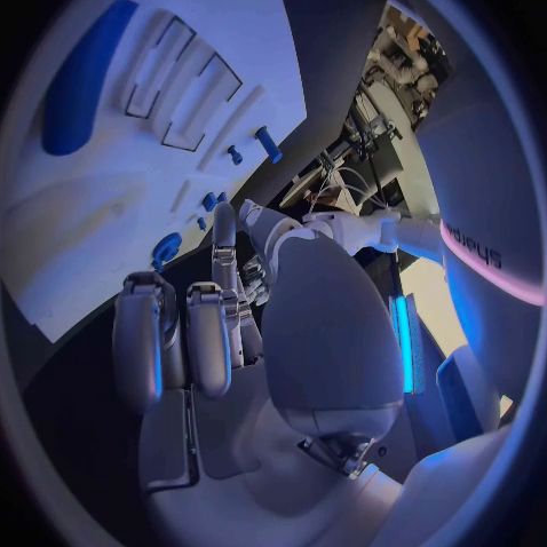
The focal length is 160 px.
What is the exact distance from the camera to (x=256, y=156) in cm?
24.3

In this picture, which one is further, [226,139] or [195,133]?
[226,139]

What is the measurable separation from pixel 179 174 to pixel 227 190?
0.433 feet

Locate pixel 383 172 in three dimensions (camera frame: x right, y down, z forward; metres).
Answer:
(1.034, -0.752, 1.109)

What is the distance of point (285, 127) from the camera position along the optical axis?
0.223 metres

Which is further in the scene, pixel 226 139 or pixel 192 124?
pixel 226 139

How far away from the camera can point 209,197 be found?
22.4cm

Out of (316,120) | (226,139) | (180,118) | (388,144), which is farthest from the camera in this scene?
(388,144)

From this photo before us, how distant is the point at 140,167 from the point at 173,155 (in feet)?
0.116

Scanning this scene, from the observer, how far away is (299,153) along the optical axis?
0.411 metres

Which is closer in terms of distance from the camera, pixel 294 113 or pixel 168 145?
pixel 168 145

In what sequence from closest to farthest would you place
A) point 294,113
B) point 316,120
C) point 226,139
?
1. point 226,139
2. point 294,113
3. point 316,120

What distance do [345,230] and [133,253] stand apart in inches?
17.05

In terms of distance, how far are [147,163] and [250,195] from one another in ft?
1.113

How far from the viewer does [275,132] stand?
0.214 m

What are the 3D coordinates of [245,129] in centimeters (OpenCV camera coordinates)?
(-3.4, -14.3, 15.8)

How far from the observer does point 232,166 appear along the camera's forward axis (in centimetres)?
21.4

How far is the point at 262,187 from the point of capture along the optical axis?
0.441 metres

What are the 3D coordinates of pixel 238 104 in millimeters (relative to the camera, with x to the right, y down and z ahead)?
(-35, -141, 122)

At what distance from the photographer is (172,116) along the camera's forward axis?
71 millimetres

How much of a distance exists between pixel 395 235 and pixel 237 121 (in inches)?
19.96

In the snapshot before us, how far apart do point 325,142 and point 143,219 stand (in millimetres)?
597

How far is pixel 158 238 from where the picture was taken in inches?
8.21
